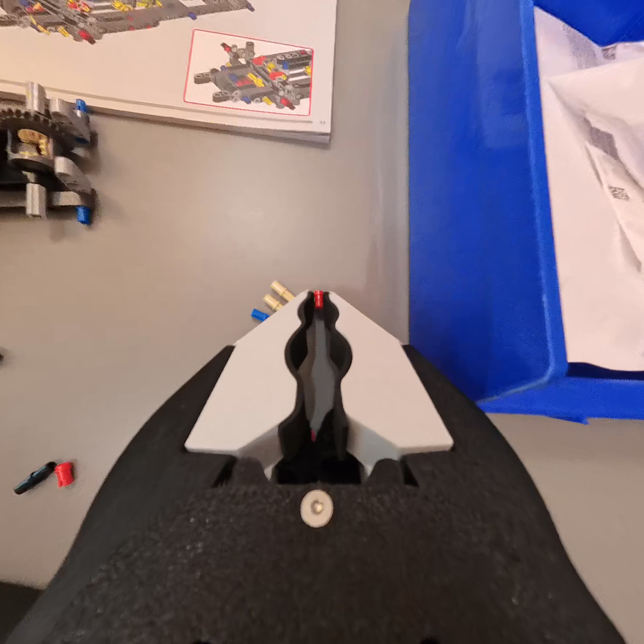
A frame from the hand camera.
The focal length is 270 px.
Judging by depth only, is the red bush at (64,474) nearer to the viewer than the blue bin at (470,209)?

No

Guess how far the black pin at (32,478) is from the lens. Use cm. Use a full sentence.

From where the picture was taken, the black pin at (32,478) is about 12.5 centimeters away.

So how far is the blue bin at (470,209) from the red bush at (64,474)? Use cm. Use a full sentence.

The segment joining the blue bin at (470,209) and the red bush at (64,474) has a length of 20.9 centimeters.

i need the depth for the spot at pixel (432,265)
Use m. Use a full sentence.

In camera coordinates, the spot at pixel (432,265) has a depth of 0.130 meters.

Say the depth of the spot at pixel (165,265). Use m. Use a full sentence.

Looking through the camera, the spot at pixel (165,265) is about 0.153 meters away.

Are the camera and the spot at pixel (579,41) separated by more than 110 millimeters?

Yes

